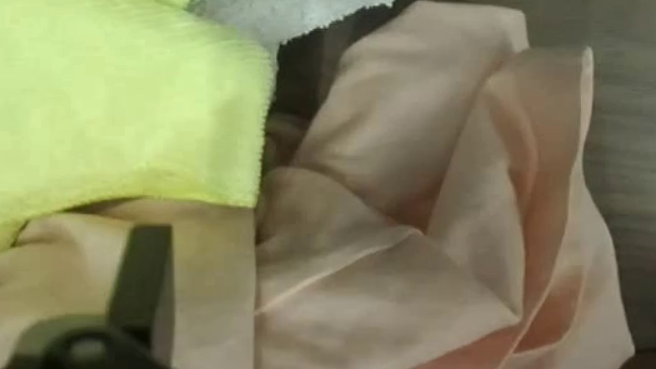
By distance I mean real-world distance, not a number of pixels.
If I drew a straight line from point column 156, row 287 to point column 392, row 158, how long would it be?
Answer:
6.1 in
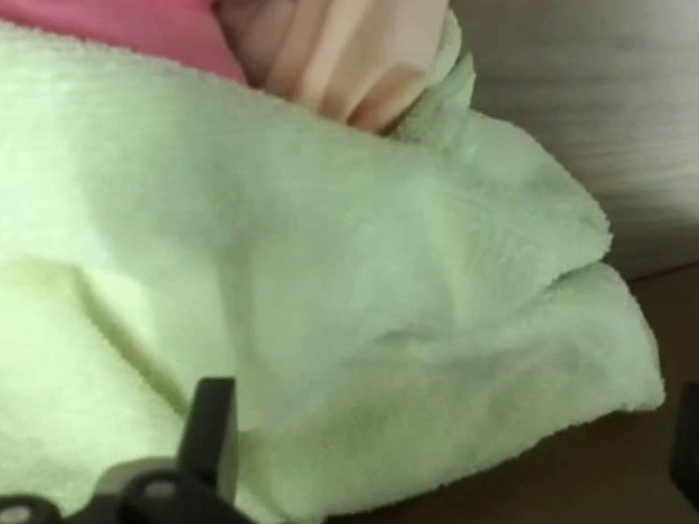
If I drew a straight line from point column 173, row 260 to point column 96, row 39, how long would it be?
Answer:
1.8 in
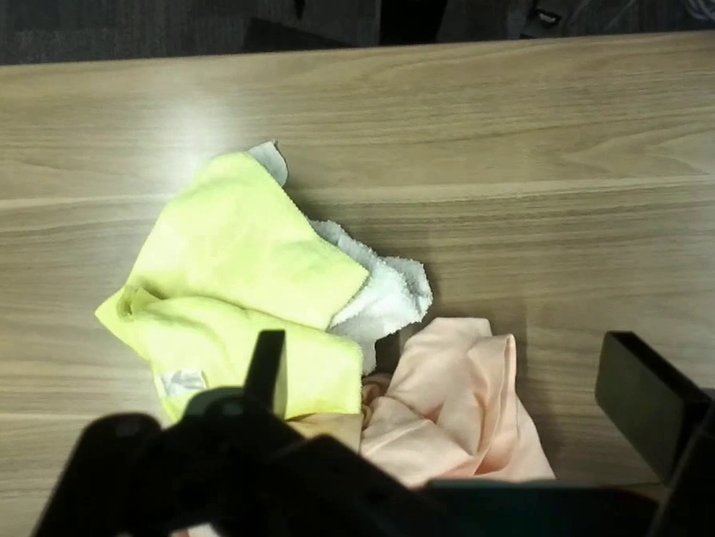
If I drew a straight line from point column 11, row 38 to point column 56, row 352, how long would it be?
Answer:
43.0 in
